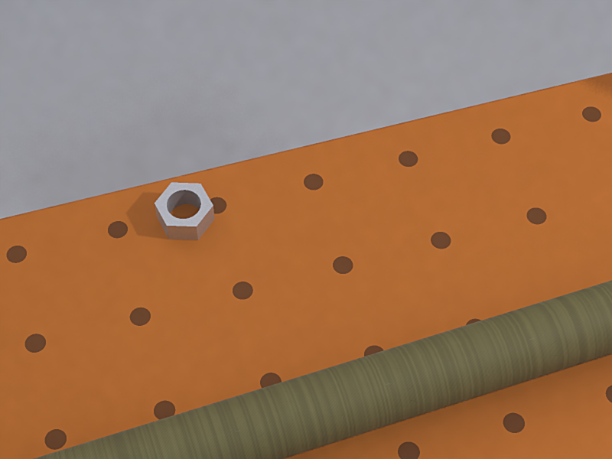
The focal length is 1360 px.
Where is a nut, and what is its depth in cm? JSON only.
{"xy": [181, 197], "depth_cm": 52.1}
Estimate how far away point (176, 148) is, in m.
1.623
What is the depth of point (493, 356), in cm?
46.5
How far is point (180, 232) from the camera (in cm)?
51.2
